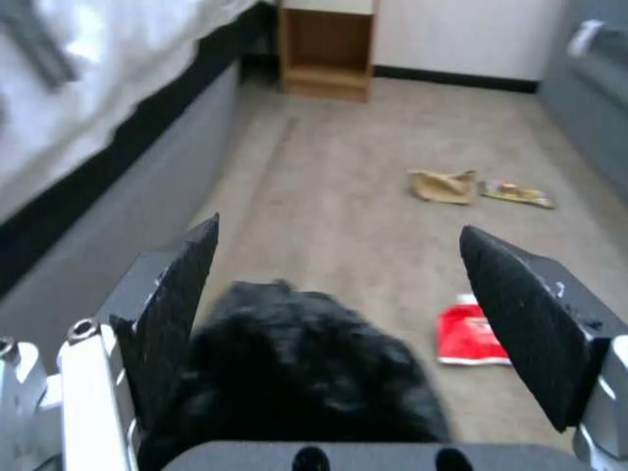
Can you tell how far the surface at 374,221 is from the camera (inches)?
34.9
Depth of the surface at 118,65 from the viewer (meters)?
0.516
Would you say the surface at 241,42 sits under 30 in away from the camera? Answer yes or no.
No
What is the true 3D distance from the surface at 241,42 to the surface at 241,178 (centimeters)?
43.1
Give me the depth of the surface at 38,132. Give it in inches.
15.8
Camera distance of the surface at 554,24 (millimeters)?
1457
